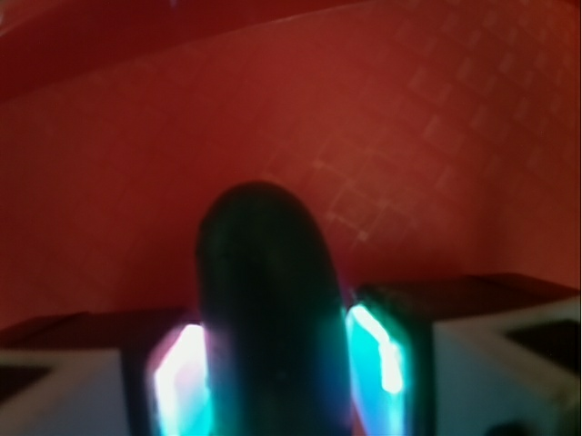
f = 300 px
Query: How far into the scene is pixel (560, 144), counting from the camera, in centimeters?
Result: Somewhere near 6.5 cm.
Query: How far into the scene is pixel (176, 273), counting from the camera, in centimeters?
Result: Somewhere near 6.7 cm.
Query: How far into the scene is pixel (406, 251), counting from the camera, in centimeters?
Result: Somewhere near 6.7 cm.
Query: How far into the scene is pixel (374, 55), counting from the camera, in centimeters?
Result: Somewhere near 6.6 cm.
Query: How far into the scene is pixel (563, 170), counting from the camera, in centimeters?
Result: Somewhere near 6.6 cm.
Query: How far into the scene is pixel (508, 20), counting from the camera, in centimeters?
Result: Somewhere near 6.5 cm.
